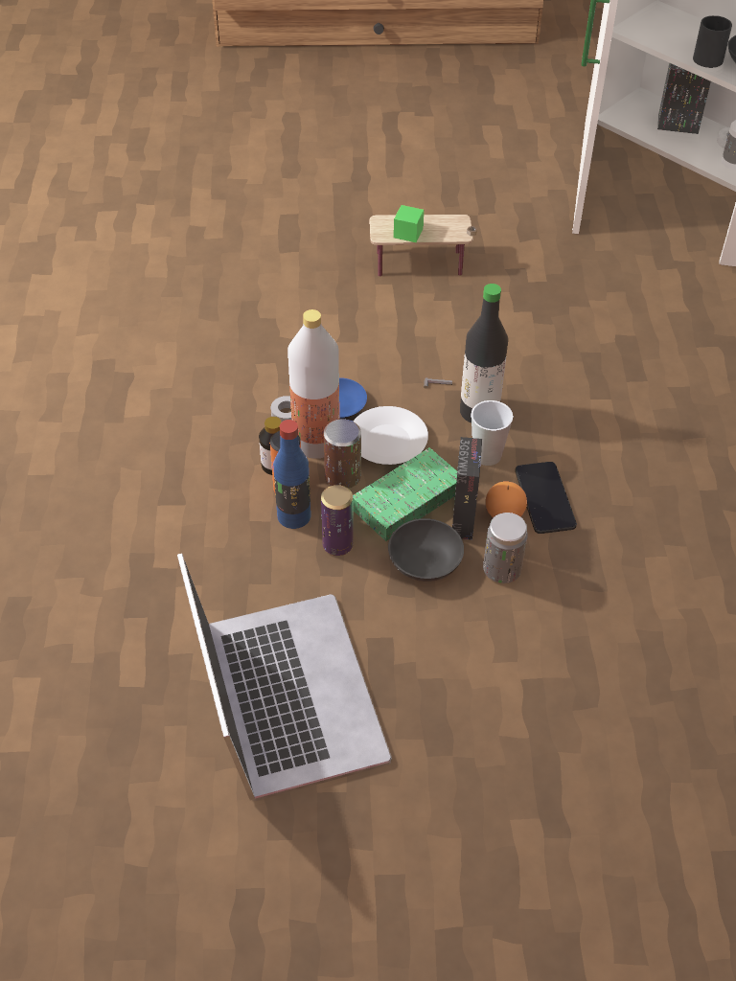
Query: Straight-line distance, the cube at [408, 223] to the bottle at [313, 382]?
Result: 55 centimeters
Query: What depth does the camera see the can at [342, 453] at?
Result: 217 centimeters
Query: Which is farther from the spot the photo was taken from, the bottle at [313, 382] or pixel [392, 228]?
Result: pixel [392, 228]
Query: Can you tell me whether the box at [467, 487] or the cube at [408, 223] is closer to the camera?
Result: the box
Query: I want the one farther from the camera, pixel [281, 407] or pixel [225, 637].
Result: pixel [281, 407]
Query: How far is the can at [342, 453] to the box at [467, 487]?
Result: 24 centimeters
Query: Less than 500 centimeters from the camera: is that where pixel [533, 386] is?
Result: yes
